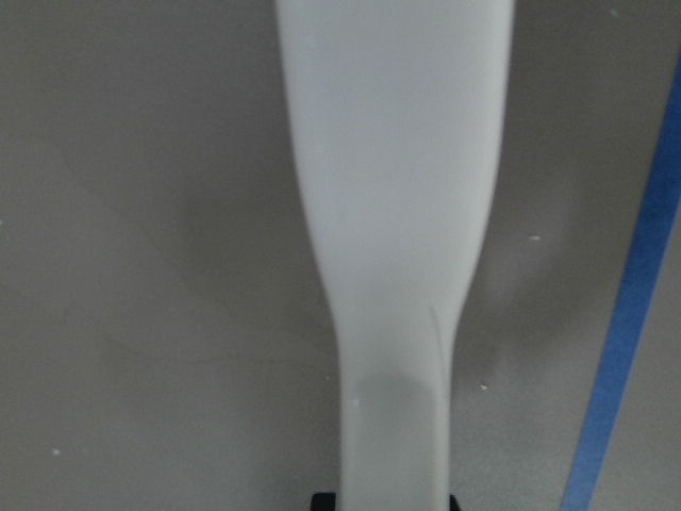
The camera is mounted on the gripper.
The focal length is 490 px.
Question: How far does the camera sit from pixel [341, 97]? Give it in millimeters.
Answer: 127 mm

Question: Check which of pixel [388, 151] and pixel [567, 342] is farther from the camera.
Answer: Pixel [567, 342]

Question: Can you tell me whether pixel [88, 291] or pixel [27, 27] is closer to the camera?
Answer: Pixel [27, 27]

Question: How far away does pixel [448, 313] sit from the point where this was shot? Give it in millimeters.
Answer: 151 mm

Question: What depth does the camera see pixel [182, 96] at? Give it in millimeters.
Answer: 140 mm

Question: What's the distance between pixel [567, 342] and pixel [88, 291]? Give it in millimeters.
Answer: 162 mm

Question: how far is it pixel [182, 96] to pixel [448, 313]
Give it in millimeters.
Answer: 101 mm

